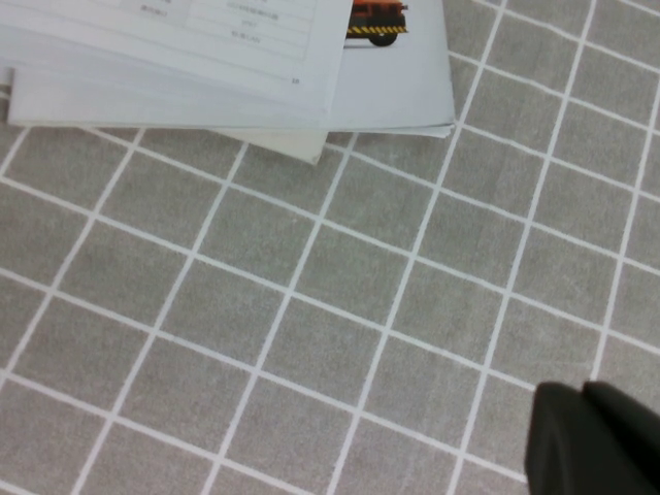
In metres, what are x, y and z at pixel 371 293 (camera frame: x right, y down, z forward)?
(0.021, 0.015, 0.298)

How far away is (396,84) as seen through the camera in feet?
1.061

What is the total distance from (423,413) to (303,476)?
0.199 ft

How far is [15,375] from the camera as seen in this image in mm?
270

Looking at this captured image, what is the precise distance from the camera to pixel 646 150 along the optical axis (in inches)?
13.38

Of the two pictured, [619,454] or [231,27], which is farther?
[231,27]

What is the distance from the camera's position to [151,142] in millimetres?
307

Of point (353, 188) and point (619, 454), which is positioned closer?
point (619, 454)

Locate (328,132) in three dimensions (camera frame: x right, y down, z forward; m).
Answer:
(0.000, -0.066, 0.322)

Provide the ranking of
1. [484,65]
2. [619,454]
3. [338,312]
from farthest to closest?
[484,65]
[338,312]
[619,454]

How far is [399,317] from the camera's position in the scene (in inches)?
11.67

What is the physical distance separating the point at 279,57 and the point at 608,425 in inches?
10.50

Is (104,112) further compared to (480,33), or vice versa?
(480,33)

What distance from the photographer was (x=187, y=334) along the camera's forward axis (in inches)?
11.13

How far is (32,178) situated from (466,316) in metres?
0.214

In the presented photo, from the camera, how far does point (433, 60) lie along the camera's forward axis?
333 millimetres

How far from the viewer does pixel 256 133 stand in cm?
31.1

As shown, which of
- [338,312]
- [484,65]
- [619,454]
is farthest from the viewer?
[484,65]

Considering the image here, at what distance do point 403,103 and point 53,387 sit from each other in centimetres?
21.2

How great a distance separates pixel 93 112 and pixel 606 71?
276mm

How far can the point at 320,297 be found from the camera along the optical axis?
11.60 inches

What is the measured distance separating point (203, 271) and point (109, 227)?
0.158 feet

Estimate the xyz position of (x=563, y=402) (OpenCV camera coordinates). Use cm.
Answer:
(3.9, 2.4, 10.5)
